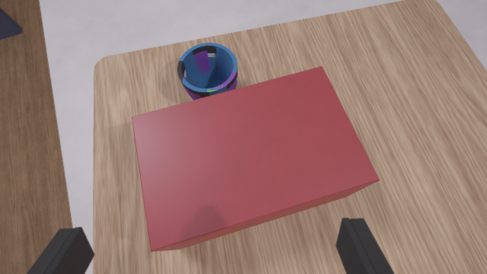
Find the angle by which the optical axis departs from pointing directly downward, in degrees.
about 22°
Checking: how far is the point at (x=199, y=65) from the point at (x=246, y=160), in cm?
about 14 centimetres
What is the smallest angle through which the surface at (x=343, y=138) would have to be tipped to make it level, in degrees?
about 0°
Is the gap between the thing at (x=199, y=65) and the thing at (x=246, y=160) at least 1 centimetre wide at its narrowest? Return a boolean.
true
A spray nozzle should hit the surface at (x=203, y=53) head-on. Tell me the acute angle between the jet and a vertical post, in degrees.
about 88°
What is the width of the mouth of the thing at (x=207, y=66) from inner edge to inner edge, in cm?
about 5 centimetres
